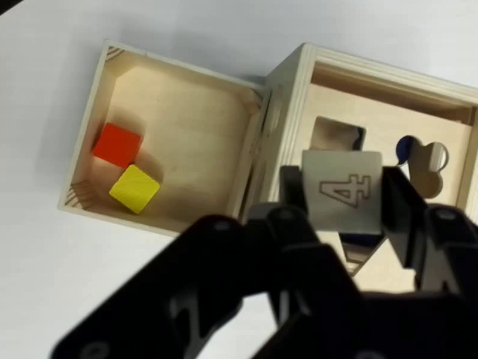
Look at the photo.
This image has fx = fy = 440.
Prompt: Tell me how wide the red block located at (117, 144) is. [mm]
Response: 33 mm

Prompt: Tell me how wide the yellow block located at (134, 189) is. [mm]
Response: 31 mm

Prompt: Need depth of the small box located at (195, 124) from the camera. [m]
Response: 0.400 m

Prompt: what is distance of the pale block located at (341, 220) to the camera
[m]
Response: 0.162 m

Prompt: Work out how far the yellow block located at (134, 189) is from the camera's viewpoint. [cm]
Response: 36.1 cm

